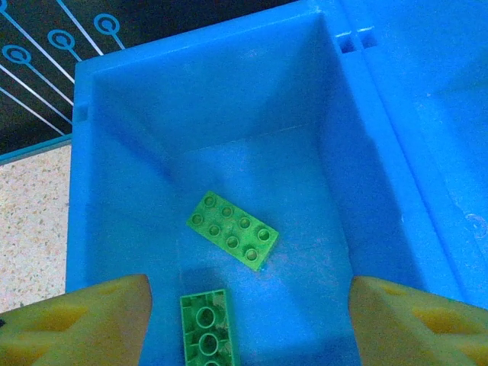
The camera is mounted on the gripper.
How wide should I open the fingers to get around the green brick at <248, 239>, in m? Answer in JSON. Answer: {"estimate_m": 0.030}
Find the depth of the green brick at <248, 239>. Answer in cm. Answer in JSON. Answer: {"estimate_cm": 21.1}
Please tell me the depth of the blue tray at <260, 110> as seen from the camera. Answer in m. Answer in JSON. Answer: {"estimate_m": 0.225}
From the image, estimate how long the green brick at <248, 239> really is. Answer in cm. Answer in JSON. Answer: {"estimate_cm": 6.3}
